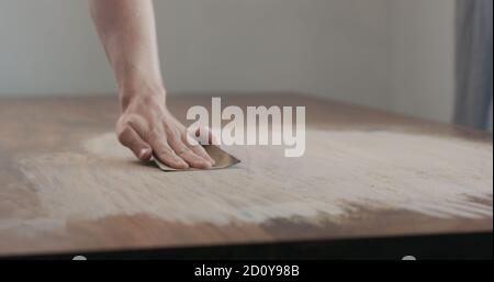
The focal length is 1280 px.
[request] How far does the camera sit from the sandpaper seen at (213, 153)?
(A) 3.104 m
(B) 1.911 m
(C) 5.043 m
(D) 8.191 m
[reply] (B) 1.911 m
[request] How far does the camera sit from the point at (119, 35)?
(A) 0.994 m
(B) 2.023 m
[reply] (B) 2.023 m
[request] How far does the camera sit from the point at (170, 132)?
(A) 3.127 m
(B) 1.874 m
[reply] (B) 1.874 m
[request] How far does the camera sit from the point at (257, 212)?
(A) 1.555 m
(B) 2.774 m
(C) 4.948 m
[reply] (A) 1.555 m
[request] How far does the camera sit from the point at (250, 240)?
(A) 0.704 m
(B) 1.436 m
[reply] (B) 1.436 m
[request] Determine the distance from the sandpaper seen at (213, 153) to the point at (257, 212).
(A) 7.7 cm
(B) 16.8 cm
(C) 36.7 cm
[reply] (C) 36.7 cm
